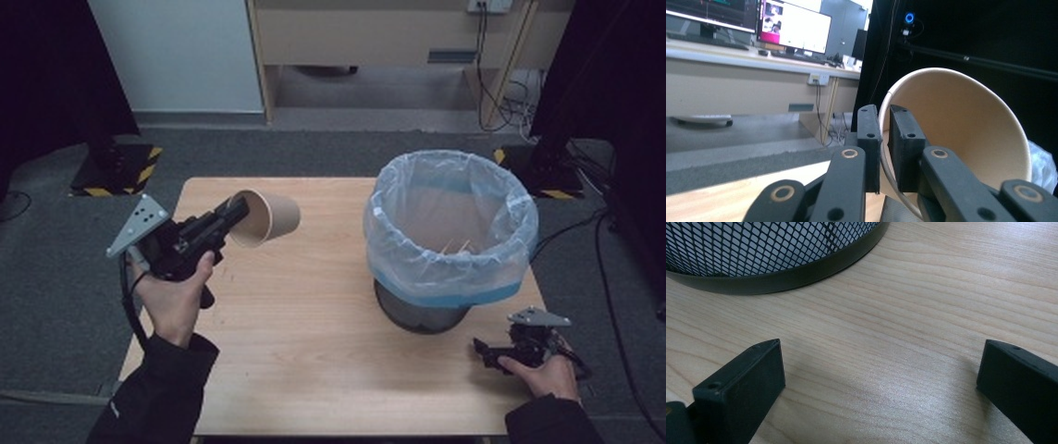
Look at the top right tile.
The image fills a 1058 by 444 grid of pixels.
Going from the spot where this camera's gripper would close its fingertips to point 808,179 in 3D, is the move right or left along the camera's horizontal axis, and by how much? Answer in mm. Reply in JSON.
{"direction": "left", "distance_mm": 158}

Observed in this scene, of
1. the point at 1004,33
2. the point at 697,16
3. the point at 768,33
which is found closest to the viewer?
the point at 1004,33

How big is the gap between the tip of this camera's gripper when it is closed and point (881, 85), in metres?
1.52

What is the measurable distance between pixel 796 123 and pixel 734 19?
115.1 centimetres

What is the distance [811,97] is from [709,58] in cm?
72.3

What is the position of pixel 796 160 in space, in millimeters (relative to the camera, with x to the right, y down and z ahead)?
(-529, 393, 1595)

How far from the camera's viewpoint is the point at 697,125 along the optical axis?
1712 mm

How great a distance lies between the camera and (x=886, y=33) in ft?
4.84

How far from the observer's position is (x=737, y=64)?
1247 mm

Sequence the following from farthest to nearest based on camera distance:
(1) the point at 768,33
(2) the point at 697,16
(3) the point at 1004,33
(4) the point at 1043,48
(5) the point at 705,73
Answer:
(1) the point at 768,33
(2) the point at 697,16
(5) the point at 705,73
(3) the point at 1004,33
(4) the point at 1043,48

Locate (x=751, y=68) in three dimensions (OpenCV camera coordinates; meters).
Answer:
(-0.732, -0.279, 1.318)

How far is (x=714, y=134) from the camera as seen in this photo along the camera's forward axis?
5.414ft

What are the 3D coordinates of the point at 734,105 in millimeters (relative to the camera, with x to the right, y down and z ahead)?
(-863, -42, 1350)

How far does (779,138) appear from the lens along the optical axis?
186.4 centimetres

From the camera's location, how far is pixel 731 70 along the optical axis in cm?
125.5

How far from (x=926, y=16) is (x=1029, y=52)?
27.86 inches

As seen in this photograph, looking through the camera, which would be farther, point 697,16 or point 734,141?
point 734,141

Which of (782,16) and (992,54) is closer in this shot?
(992,54)

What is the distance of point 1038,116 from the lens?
3.136 ft

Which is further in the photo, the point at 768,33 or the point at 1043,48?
the point at 768,33

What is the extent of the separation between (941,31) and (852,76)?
2.673 ft

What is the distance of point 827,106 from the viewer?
5.927 feet

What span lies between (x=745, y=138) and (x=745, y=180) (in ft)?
4.71

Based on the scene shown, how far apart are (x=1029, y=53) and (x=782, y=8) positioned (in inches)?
66.27

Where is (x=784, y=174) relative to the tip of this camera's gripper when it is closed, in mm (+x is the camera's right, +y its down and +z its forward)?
(-218, 163, 425)

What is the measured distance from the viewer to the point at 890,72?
1.62m

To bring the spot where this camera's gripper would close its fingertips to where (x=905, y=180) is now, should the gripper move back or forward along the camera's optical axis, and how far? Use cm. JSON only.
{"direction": "back", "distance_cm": 3.3}
